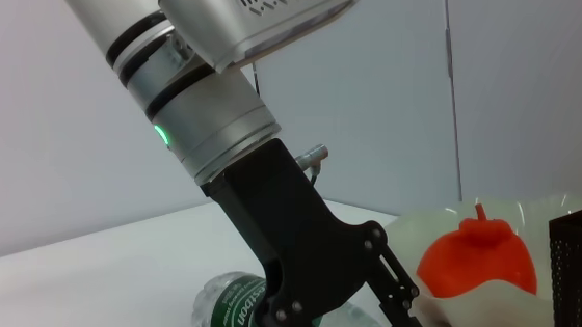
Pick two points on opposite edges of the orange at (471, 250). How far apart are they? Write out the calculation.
Real size: about 7.2 cm
Edges: (424, 253), (527, 248)
Size in pixels = sqrt((527 - 424)^2 + (253 - 248)^2) = 103 px
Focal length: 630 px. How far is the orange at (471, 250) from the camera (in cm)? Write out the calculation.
Distance from the camera = focal length * real size / size in pixels = 630 * 7.2 / 103 = 44.0 cm
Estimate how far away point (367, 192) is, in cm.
78.8
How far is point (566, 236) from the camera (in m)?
0.310
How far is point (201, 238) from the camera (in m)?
0.761
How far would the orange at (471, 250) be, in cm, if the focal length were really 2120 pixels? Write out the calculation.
Distance from the camera = focal length * real size / size in pixels = 2120 * 7.2 / 103 = 148.2 cm
